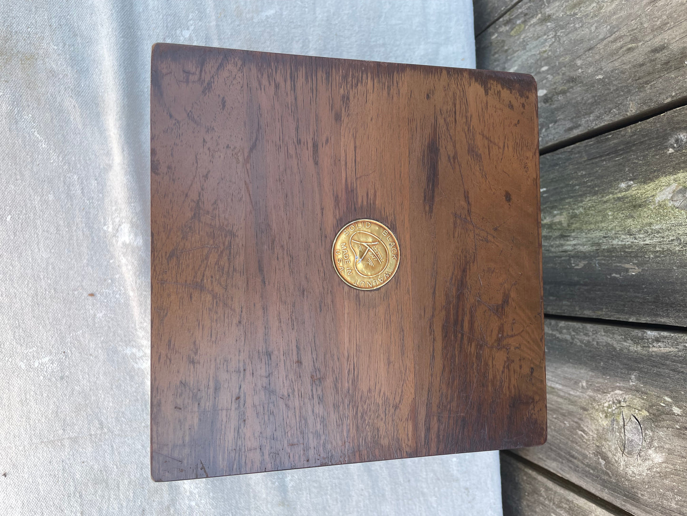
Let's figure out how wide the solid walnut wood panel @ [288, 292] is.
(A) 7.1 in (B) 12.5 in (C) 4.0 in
(A) 7.1 in
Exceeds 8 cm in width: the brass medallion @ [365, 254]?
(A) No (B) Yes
(A) No
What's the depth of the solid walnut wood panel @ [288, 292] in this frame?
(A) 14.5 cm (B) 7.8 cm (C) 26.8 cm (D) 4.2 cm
(C) 26.8 cm
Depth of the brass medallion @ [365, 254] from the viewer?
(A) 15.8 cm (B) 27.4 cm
(B) 27.4 cm
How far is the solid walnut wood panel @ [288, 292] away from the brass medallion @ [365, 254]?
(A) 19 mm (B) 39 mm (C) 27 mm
(B) 39 mm
